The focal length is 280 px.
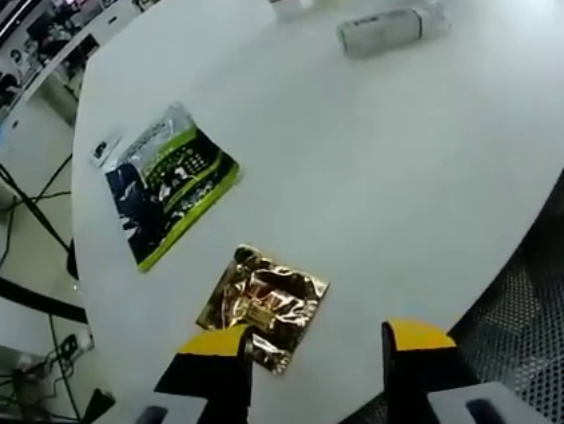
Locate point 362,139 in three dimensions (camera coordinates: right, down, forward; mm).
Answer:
(55, -50, 185)

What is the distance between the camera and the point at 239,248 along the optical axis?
17.9 cm

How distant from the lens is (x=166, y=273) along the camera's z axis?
188mm

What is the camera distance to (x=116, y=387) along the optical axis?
0.520 ft

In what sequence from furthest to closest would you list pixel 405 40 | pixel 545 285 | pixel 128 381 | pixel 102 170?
pixel 102 170 → pixel 405 40 → pixel 128 381 → pixel 545 285

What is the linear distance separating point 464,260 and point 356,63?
192 mm

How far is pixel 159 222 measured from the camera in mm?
211

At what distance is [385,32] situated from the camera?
21.7cm

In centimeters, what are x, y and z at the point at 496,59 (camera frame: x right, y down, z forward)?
(19.7, -14.2, 17.8)

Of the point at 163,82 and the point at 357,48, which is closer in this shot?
the point at 357,48

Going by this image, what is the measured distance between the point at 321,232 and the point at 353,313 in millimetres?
51

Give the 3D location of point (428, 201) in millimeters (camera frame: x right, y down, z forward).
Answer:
(86, -6, 151)

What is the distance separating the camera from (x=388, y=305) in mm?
134

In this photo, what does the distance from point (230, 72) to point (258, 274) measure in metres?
0.226

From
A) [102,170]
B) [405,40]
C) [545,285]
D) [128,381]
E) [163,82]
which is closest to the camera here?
[545,285]

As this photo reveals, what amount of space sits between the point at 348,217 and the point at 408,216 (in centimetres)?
3.6

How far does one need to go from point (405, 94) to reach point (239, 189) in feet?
0.481

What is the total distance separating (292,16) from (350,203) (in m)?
0.293

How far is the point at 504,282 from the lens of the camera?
0.379 ft

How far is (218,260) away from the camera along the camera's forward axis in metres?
0.180

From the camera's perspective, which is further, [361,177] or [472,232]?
[361,177]

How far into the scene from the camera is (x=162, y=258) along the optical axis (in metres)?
0.195

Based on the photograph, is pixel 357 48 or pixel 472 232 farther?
pixel 357 48
